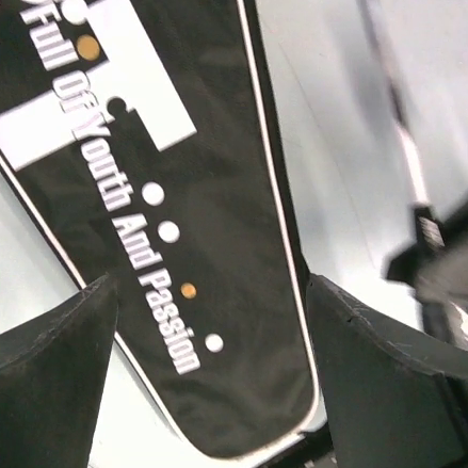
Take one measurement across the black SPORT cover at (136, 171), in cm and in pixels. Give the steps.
Physical span ≈ 15.9 cm
Opposite edges: (44, 234), (269, 82)
Span in the image = √((269 − 44)² + (234 − 82)²) = 272 px
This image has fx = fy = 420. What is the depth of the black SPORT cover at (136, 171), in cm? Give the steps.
Depth = focal length × physical span ÷ span in the image = 420 × 15.9 ÷ 272 = 24.6 cm
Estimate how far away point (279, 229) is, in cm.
26.0
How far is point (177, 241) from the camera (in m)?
0.250
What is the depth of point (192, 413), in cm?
27.4
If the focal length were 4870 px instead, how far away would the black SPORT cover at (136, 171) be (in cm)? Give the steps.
Depth = focal length × physical span ÷ span in the image = 4870 × 15.9 ÷ 272 = 284.7 cm
